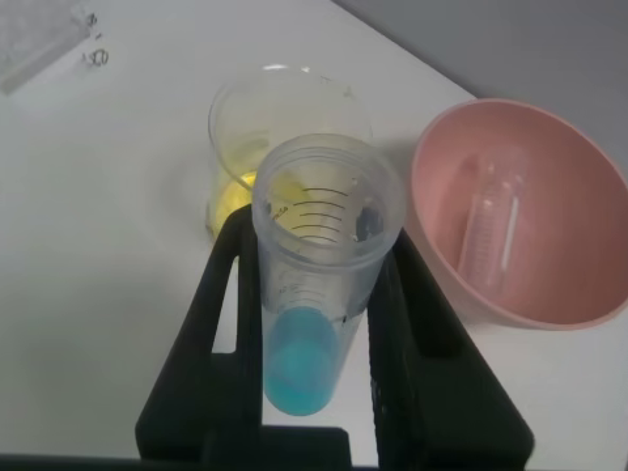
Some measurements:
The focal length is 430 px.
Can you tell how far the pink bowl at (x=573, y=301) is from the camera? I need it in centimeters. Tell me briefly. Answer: Seen from the camera, the pink bowl at (x=573, y=301) lies at a depth of 27.1 centimeters.
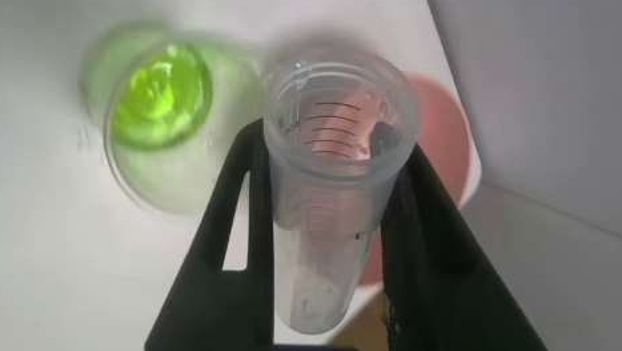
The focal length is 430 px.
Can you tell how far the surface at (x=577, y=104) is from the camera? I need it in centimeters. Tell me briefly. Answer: Seen from the camera, the surface at (x=577, y=104) lies at a depth of 31.5 centimeters.
